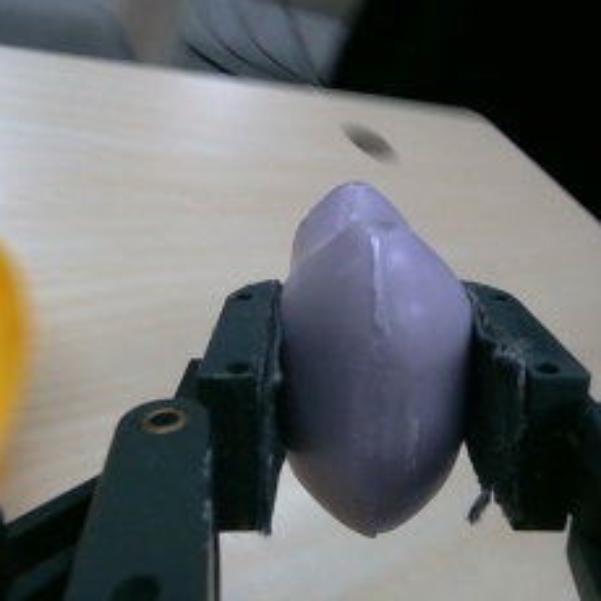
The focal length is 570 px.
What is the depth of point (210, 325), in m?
0.293
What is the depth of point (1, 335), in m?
0.194
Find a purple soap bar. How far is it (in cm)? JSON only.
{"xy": [377, 307], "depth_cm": 7.8}
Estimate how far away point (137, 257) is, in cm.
30.4
